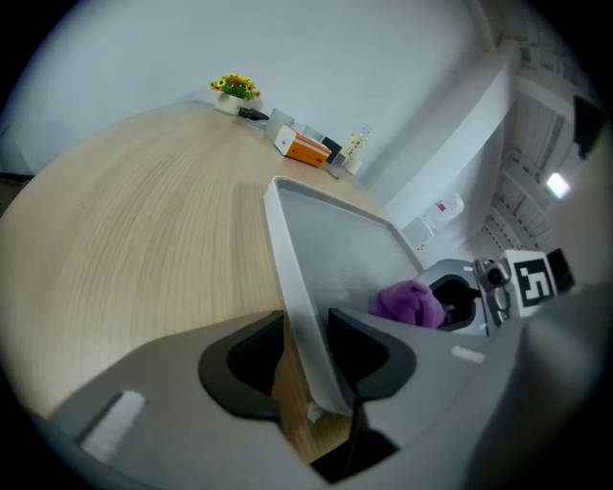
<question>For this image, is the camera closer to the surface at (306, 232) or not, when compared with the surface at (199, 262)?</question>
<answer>no</answer>
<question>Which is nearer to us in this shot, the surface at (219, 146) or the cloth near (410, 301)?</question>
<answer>cloth near (410, 301)</answer>
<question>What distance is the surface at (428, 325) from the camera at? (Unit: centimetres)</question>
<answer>8.6</answer>
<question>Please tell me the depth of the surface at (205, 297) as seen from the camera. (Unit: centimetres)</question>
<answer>8.5</answer>
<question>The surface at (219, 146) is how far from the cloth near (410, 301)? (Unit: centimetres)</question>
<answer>36.4</answer>
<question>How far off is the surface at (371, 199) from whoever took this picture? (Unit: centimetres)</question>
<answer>62.8</answer>
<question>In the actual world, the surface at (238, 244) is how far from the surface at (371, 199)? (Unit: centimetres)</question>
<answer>65.7</answer>
